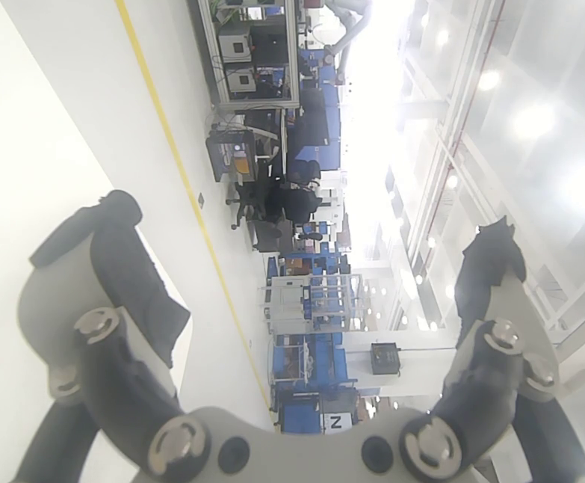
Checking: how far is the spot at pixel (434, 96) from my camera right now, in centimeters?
665 cm
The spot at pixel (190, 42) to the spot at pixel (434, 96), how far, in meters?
5.68 m
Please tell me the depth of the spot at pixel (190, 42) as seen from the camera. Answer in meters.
2.76 m
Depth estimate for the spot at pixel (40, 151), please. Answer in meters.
0.44 m
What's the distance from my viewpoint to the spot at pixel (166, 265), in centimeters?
235 cm
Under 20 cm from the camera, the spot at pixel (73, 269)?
yes
